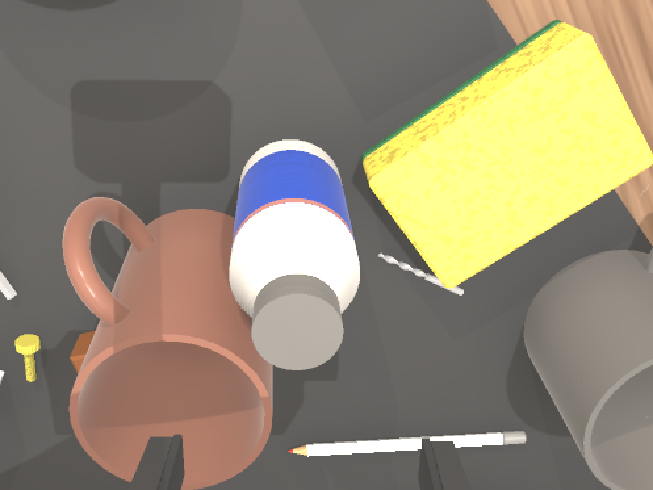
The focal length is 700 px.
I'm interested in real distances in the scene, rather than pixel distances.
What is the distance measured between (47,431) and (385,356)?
0.198 meters

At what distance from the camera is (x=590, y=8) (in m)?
0.311

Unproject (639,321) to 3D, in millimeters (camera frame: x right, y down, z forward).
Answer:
(138, 34, 313)

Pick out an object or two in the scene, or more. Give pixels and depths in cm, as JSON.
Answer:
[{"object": "bolt", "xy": [28, 351], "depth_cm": 35.8}, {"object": "bottle", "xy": [293, 254], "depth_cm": 24.1}, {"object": "sponge", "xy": [509, 154], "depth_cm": 30.0}, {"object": "pencil", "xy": [409, 443], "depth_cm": 41.0}, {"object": "mug", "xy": [167, 376], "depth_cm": 33.4}]

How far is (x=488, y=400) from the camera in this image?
1.334ft

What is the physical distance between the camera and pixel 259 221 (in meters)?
0.255

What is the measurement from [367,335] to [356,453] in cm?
8.5

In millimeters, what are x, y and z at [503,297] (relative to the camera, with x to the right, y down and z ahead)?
(94, 28, 375)

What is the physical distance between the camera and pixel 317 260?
0.241 m

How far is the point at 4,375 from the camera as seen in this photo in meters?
0.378

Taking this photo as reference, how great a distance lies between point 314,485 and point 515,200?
22.4cm

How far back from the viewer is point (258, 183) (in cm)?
29.1

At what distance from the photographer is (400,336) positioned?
383 mm

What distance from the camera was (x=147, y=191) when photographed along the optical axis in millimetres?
335

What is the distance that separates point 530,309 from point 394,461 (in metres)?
0.127
